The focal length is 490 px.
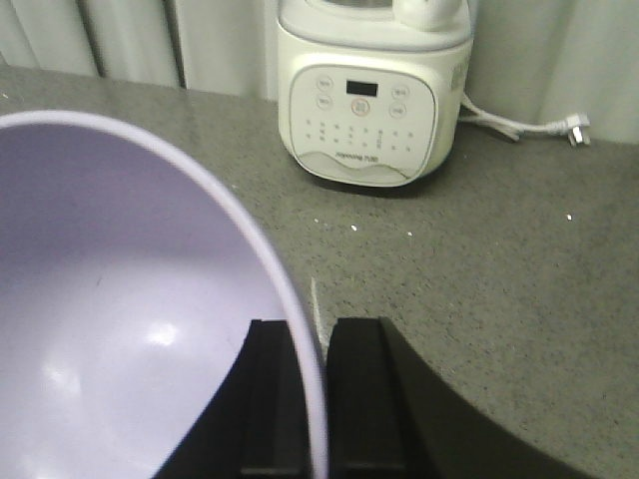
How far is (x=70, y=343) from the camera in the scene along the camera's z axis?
0.16 meters

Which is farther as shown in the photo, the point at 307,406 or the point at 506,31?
the point at 506,31

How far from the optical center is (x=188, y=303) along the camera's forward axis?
0.15 m

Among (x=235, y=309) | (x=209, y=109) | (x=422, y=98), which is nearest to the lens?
(x=235, y=309)

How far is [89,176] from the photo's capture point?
129 millimetres

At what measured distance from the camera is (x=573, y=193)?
57.3 centimetres

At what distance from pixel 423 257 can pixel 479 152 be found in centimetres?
20.9

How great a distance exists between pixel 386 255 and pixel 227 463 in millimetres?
434

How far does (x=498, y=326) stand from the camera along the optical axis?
436 millimetres

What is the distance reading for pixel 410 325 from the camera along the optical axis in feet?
1.43

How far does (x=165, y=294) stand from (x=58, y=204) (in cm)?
4.0

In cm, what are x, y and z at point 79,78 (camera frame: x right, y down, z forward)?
(-36.2, -21.8, 75.4)

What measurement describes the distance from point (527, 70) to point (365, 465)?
64.9 cm

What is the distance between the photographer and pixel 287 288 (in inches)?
3.72

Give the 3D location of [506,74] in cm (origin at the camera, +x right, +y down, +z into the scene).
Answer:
(23.6, -18.8, 63.2)

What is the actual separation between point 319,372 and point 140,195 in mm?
75

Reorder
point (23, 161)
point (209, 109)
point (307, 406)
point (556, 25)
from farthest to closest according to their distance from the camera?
point (209, 109) > point (556, 25) > point (23, 161) > point (307, 406)

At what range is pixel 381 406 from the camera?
0.09 metres

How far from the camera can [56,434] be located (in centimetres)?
15.2

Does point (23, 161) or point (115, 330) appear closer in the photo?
point (23, 161)

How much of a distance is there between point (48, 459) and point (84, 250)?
6.3 centimetres

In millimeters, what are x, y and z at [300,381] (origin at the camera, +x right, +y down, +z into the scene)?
(-3, 28, 87)
